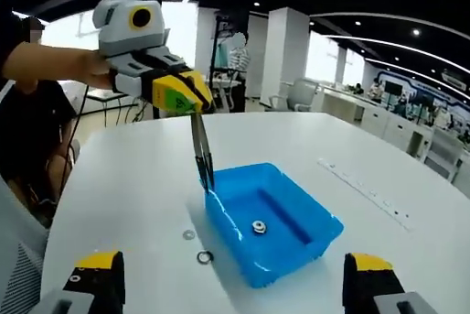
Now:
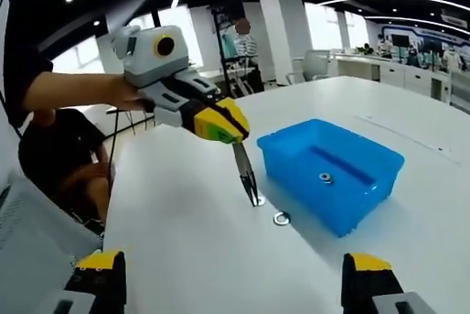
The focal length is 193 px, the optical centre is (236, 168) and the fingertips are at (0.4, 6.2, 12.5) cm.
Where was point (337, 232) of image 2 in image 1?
[253, 283]
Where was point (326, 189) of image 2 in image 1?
[256, 239]
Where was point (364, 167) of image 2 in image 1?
[304, 223]
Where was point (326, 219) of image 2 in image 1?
[246, 268]
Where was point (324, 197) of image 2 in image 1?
[250, 247]
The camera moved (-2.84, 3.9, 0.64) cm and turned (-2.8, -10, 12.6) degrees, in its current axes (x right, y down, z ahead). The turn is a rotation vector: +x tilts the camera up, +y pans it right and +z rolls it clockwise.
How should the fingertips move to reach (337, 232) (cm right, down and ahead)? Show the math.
In image 1: (253, 283)
Lens distortion: too large to triangulate
Depth ≈ 16.5 cm
Right of the camera ≈ 10.1 cm
Down from the camera ≈ 6.3 cm
Offset = (right, down, depth) - fingertips = (10.1, 6.3, 16.5) - (0.4, 6.2, 12.5) = (9.7, 0.1, 4.0) cm
Between the fingers? no
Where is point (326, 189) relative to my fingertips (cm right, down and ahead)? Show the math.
In image 1: (256, 239)
Lens distortion: too large to triangulate
Depth ≈ 16.1 cm
Right of the camera ≈ 8.2 cm
Down from the camera ≈ 1.9 cm
Offset = (right, down, depth) - fingertips = (8.2, 1.9, 16.1) - (0.4, 6.2, 12.5) = (7.8, -4.3, 3.6) cm
Between the fingers? no
